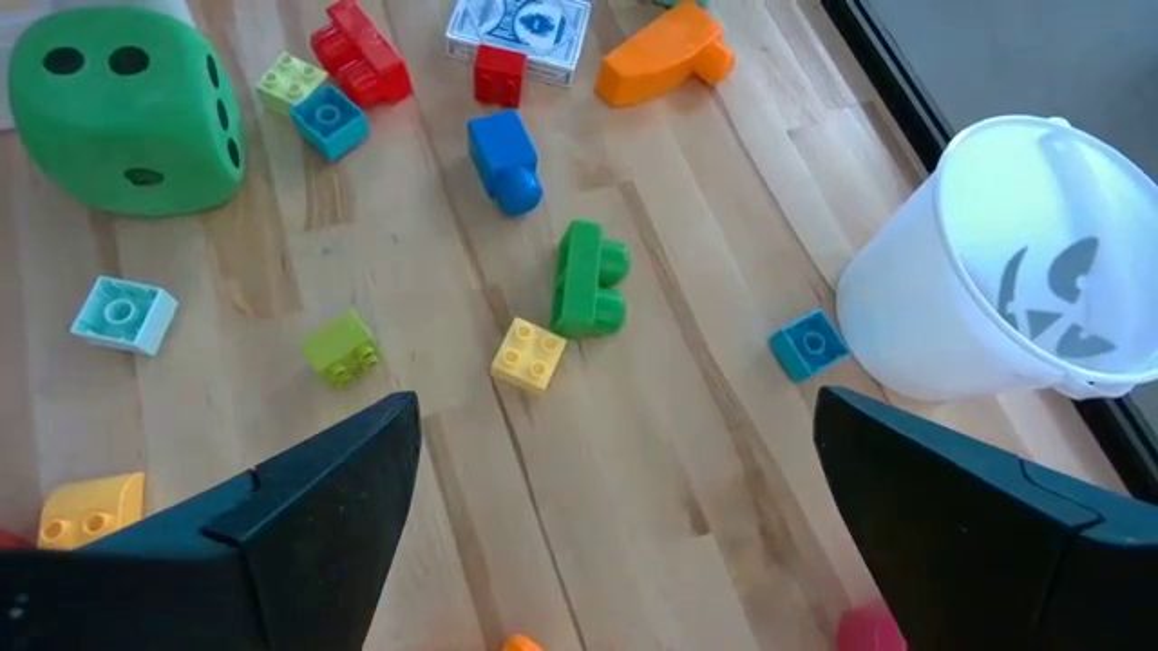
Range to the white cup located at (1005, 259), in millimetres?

379

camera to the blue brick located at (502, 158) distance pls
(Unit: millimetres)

353

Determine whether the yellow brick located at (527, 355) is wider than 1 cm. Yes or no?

yes

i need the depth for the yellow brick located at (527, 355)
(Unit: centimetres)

32.3

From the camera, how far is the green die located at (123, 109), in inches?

10.9

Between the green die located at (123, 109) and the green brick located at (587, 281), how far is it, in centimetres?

24.0

